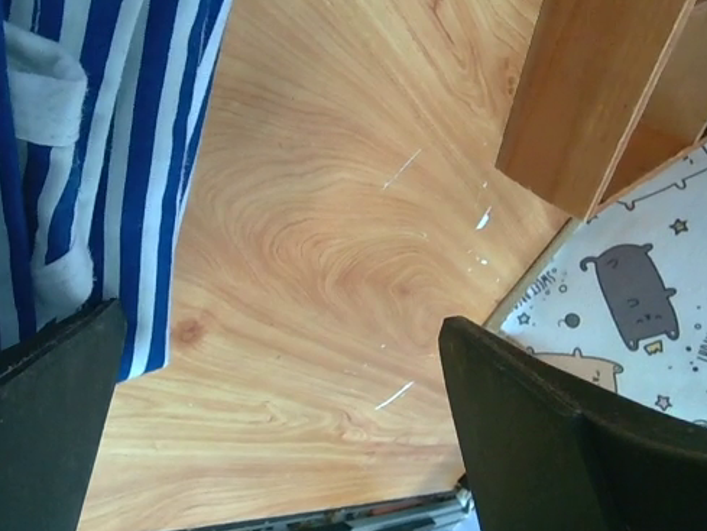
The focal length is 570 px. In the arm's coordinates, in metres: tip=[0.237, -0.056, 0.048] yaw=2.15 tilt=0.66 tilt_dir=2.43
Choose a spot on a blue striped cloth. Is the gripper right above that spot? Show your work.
Blue striped cloth: pixel (13, 45)
Where the gripper would land: (196, 229)
Gap right in the picture ≈ -0.040 m
Gap up in the picture ≈ 0.072 m
Picture right, in the arm's axes = (cos(yaw), sin(yaw)) = (cos(2.15), sin(2.15)) = (-0.547, 0.837)
Picture up, in the arm's axes = (-sin(yaw), cos(yaw)) = (-0.837, -0.547)
Move = gap right × picture right + gap up × picture up = -0.040 × (-0.547, 0.837) + 0.072 × (-0.837, -0.547) = (-0.038, -0.073) m
Goal = tip + move = (0.237, -0.056) + (-0.038, -0.073) = (0.199, -0.129) m
Distance to move = √((-0.038)² + (-0.073)²) = 0.082 m
Lined up (within 0.02 m)? 0.082 ≥ 0.02, so no
